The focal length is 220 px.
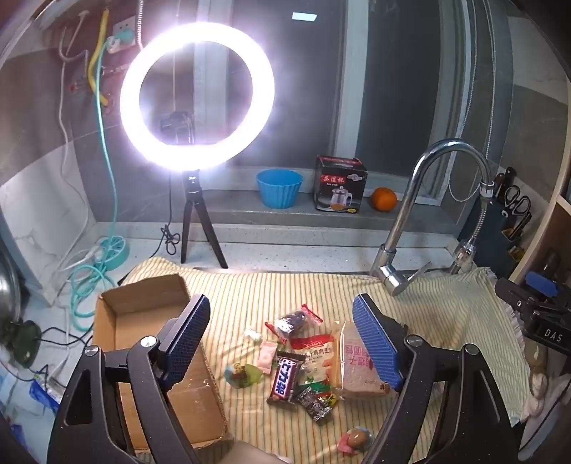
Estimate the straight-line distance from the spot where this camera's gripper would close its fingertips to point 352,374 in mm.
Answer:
188

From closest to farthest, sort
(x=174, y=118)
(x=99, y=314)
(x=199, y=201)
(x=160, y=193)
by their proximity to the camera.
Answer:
(x=99, y=314) < (x=174, y=118) < (x=199, y=201) < (x=160, y=193)

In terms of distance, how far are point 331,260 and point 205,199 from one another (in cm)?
35.8

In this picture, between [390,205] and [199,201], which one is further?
[390,205]

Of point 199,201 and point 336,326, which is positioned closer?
point 336,326

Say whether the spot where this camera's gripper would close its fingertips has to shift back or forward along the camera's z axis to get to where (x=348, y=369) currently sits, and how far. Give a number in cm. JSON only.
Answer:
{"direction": "forward", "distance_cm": 10.2}

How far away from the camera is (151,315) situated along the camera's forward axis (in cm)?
31.5

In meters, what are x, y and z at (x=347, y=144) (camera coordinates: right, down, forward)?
(0.175, -0.254, 0.540)

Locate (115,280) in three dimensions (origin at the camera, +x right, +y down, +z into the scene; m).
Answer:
(-0.400, 0.100, 0.409)

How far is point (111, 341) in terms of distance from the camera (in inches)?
9.84

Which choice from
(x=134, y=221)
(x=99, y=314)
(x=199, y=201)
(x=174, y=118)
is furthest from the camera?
(x=134, y=221)

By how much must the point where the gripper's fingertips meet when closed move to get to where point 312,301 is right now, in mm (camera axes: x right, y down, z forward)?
(53, 77, 251)

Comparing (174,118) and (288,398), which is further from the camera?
(174,118)

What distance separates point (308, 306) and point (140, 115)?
438 mm

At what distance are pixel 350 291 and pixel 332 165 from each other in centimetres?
27.6

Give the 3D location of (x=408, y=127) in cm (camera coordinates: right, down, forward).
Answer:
(39.1, -34.3, 54.0)

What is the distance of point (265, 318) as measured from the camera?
0.346 m

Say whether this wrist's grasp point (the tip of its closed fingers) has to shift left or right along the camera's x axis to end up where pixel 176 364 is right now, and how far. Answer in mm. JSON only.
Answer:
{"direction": "left", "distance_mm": 39}

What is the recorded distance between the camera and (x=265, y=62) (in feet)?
0.846

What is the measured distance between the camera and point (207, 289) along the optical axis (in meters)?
0.386

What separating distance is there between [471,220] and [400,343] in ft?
2.538

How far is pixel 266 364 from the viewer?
275 mm

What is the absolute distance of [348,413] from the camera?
0.220 meters

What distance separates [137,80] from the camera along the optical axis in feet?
0.731

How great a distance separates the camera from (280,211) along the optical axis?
522 millimetres

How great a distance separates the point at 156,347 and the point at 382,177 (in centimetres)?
71.5

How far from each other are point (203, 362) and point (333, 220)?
42.2cm
